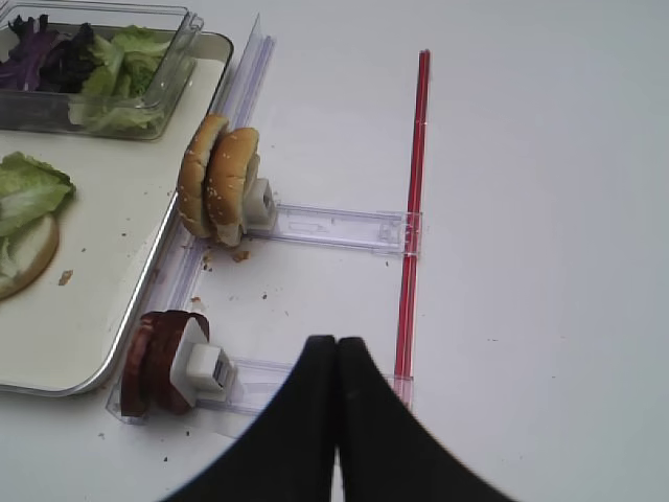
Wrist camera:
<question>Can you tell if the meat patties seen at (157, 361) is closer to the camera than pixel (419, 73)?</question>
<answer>Yes</answer>
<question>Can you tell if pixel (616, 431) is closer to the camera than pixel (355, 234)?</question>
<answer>Yes</answer>
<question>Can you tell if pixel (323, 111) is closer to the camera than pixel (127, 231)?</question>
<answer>No</answer>
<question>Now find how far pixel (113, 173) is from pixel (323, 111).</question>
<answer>About 19.0 centimetres</answer>
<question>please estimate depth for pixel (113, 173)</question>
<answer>About 43.1 centimetres</answer>
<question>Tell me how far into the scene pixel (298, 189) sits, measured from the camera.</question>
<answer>About 42.0 centimetres</answer>
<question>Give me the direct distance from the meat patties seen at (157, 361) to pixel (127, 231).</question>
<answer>About 15.1 centimetres</answer>
